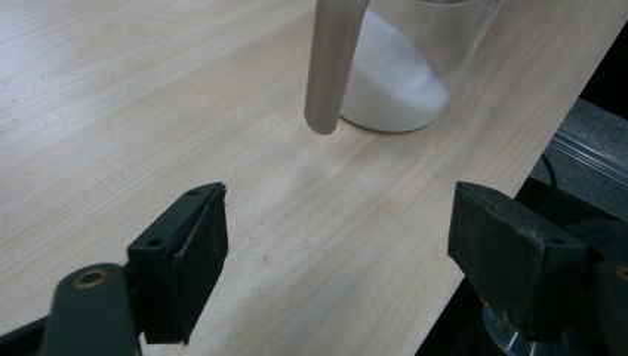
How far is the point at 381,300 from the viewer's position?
0.128m

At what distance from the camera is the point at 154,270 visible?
6.2 centimetres

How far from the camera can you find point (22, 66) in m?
0.189

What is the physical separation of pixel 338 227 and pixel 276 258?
3.1 cm

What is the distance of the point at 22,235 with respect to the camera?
0.432 feet

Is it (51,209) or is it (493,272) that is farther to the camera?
(51,209)

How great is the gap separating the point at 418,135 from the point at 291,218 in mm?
89

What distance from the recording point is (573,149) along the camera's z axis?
110.1 centimetres

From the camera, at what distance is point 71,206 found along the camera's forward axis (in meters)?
0.140

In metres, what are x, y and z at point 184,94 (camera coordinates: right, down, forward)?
(-0.076, -0.049, 0.186)

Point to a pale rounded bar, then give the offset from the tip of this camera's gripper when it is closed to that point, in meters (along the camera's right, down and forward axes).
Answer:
[331,63], offset (-0.003, -0.050, 0.006)

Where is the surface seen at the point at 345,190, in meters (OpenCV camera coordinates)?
(0.015, 0.006, 0.157)

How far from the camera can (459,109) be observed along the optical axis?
0.198 metres

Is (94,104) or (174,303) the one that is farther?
(94,104)

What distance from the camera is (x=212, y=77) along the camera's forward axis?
0.197 metres

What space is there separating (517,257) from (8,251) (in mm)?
176

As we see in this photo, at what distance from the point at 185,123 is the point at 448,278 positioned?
0.150 meters

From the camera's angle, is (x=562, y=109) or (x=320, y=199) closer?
(x=320, y=199)
